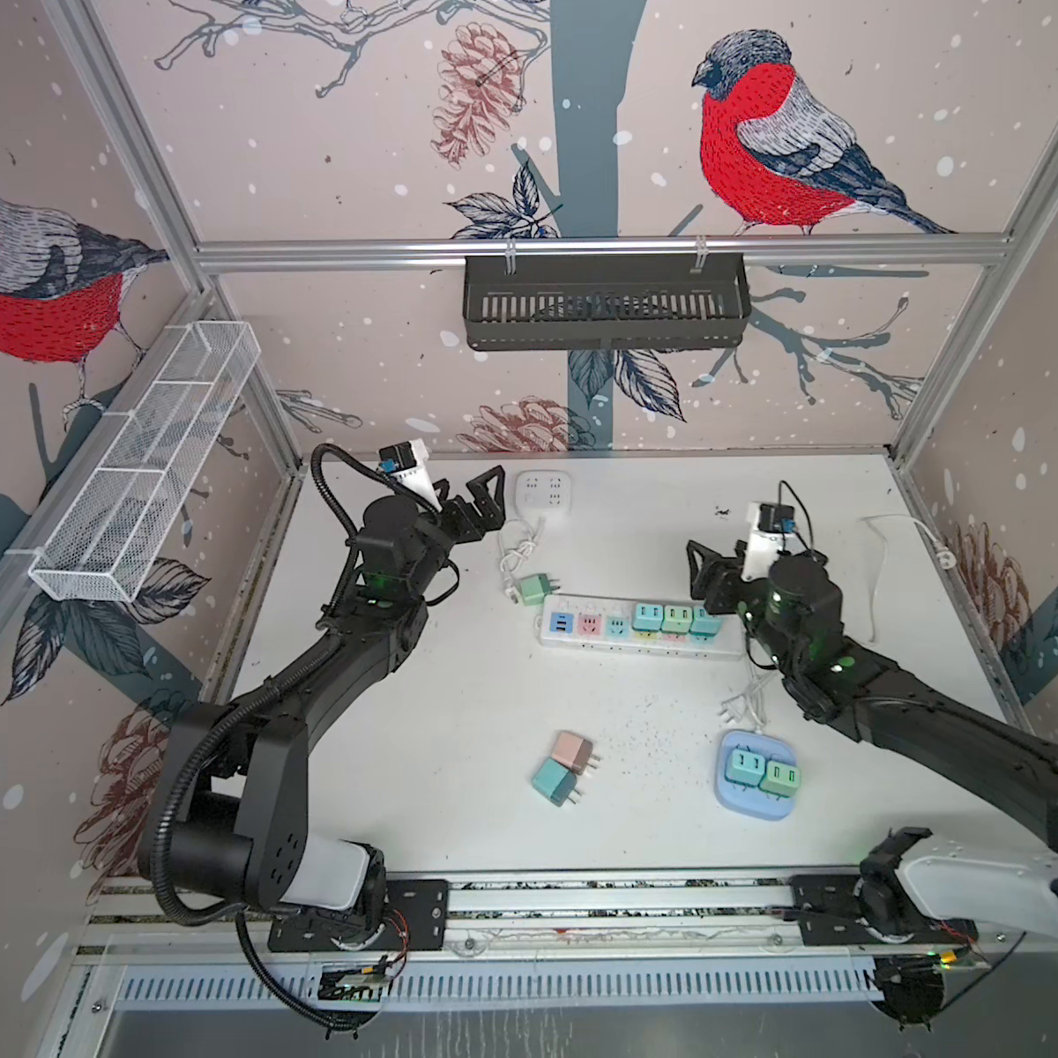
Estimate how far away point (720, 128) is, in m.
0.854
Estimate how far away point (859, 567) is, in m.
1.069
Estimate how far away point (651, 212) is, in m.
0.931
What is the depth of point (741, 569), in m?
0.734
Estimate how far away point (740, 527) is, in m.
1.121
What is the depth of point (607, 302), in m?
1.065
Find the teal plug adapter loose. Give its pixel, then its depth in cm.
(746, 767), 78.8 cm
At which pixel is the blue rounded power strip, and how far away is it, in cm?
(752, 800), 80.6 cm
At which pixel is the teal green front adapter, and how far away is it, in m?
(551, 778), 0.835 m
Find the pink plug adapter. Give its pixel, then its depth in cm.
(572, 751), 85.8 cm
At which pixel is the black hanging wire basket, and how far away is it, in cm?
(510, 302), 95.8 cm
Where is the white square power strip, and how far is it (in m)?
(546, 491), 1.147 m
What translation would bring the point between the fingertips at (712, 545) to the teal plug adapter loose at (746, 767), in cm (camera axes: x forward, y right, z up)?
-4.7, 3.0, -27.1
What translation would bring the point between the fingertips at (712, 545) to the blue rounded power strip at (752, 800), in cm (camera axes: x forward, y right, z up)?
-3.0, 4.3, -32.0
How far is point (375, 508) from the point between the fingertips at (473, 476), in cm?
20.2
